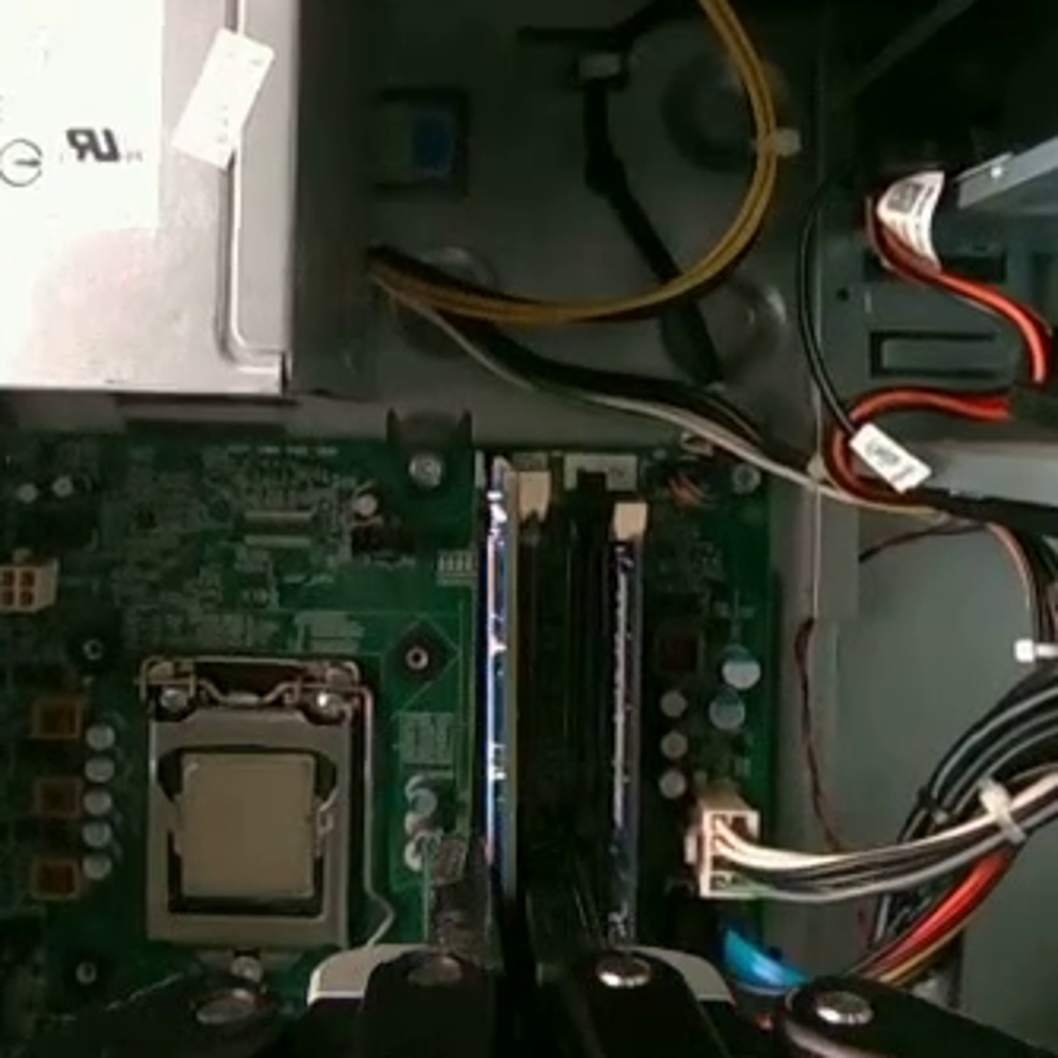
**Is the cpu socket seen at (251,736) more than 10cm in width? Reply YES or NO.**
NO

**How far off is the cpu socket seen at (251,736) from whoever took this picture?**
28.4cm

